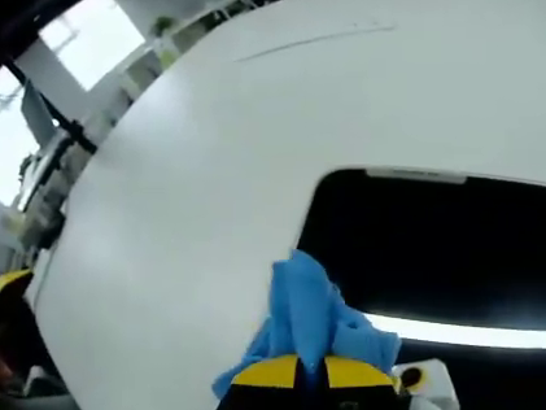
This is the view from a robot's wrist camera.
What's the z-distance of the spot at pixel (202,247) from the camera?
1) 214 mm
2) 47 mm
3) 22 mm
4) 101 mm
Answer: 1)
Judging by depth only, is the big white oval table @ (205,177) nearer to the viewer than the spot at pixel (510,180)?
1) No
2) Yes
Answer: 1)
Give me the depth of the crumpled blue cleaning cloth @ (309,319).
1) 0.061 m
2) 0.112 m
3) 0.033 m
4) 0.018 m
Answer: 2)
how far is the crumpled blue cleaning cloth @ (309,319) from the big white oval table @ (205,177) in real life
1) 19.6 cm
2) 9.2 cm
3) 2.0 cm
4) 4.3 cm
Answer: 1)
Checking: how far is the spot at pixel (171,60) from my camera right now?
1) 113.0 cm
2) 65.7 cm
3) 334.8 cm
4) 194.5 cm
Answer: 3)
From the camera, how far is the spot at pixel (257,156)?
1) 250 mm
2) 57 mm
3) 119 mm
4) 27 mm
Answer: 1)
